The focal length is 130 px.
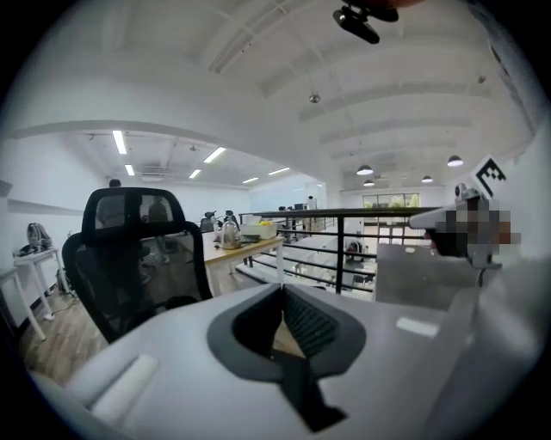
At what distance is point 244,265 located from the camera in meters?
2.140

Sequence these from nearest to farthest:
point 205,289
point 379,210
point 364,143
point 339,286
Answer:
point 205,289 < point 379,210 < point 339,286 < point 364,143

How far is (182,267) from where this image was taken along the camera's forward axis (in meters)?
0.417

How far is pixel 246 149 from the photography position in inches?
82.12

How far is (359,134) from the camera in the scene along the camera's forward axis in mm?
3562

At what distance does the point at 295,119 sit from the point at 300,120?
0.611 ft

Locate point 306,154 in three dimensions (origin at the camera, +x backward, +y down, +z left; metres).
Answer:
(-3.765, -2.061, -0.822)

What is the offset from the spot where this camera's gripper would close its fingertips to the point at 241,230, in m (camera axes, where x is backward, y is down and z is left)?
(-1.151, 0.056, 0.398)

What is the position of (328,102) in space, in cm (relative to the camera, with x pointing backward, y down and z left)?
(-251.2, -298.7, -121.3)

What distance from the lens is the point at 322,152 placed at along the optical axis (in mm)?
4758

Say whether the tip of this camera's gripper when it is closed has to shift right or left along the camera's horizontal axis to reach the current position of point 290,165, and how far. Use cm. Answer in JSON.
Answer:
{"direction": "right", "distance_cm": 24.6}

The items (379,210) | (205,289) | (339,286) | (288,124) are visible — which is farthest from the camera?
(288,124)

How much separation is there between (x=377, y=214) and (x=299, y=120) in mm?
3740

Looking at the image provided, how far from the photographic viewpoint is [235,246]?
3.155ft

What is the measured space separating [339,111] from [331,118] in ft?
1.162

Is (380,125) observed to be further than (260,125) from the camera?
Yes

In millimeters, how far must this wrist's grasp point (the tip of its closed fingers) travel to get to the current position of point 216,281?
841

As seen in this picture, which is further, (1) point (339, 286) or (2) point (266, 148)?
(2) point (266, 148)

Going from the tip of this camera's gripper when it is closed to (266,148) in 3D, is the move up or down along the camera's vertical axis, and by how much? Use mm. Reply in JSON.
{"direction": "up", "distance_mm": 1518}

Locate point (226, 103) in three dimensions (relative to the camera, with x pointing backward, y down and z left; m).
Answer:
(-1.612, -1.917, 0.882)

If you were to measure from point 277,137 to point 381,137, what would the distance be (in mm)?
3881

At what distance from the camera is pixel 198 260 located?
1.577ft

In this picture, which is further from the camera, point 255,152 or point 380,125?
point 380,125

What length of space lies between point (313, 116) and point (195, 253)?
13.851 ft

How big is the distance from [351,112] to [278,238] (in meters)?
4.041

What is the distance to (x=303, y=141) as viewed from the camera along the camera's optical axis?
140.59 inches

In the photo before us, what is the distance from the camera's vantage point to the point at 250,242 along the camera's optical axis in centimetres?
109.1
